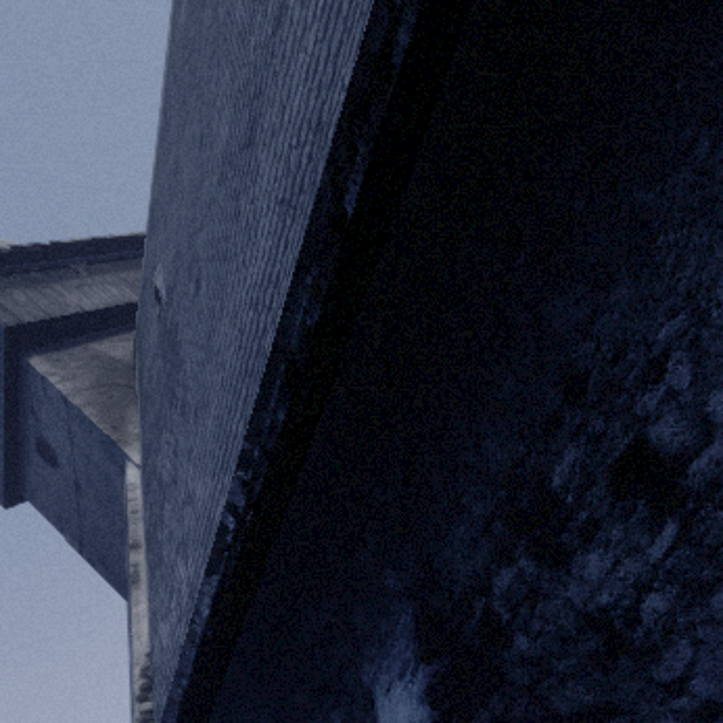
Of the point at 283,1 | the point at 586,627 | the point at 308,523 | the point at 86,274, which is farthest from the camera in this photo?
the point at 86,274

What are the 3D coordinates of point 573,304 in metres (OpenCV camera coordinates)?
(0.79, -0.20, 2.53)

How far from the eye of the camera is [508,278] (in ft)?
8.74

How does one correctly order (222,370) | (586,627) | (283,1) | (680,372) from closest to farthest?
1. (680,372)
2. (586,627)
3. (283,1)
4. (222,370)

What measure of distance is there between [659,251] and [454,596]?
1.89m

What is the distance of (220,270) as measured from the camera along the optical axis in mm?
5161

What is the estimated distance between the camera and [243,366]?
4239 mm

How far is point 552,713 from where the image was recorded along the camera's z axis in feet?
9.96

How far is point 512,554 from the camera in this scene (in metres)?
2.96

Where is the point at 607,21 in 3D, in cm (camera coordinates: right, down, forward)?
(78, -104, 227)

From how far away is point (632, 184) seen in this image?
91.3 inches

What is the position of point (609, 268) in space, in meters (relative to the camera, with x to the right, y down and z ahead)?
(0.88, -0.31, 2.42)

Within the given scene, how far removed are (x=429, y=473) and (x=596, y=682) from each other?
4.08 ft

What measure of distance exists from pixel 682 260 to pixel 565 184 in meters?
0.49

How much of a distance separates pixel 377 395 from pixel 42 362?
8.74 m

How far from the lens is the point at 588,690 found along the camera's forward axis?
2.88 m

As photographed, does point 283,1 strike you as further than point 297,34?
Yes

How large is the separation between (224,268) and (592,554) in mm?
3356

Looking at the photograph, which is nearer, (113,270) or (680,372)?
(680,372)

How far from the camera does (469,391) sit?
2892mm

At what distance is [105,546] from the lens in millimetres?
10656

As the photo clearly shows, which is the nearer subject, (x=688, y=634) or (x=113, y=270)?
(x=688, y=634)

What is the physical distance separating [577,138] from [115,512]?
31.0ft
